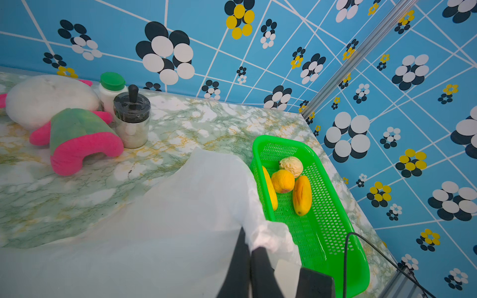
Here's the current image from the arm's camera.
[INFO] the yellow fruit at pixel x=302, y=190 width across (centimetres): 6
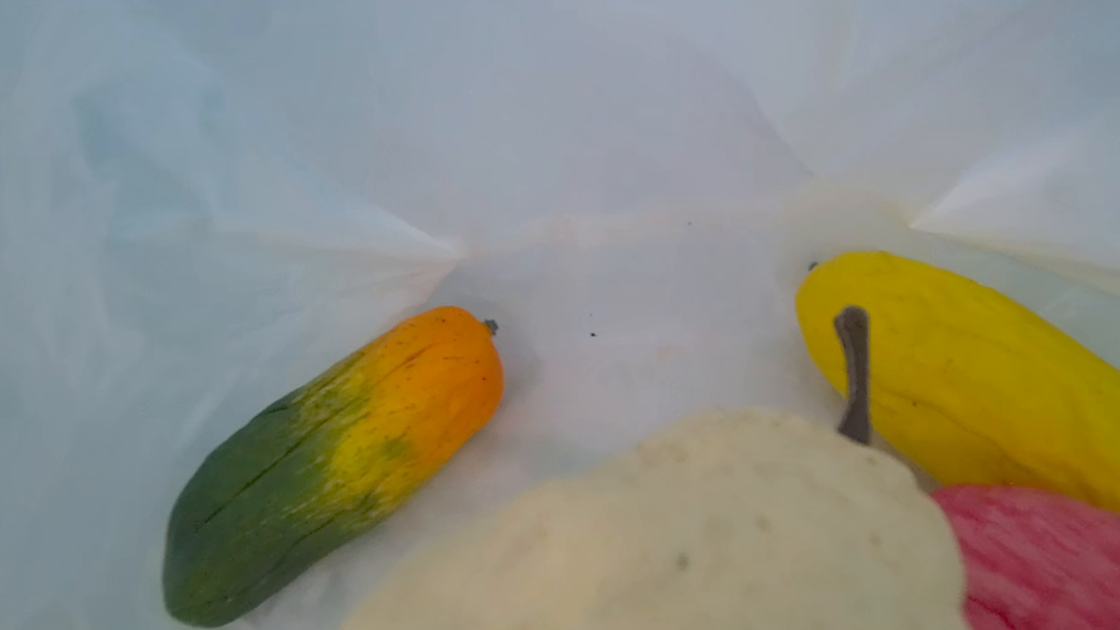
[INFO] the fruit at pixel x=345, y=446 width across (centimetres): 5
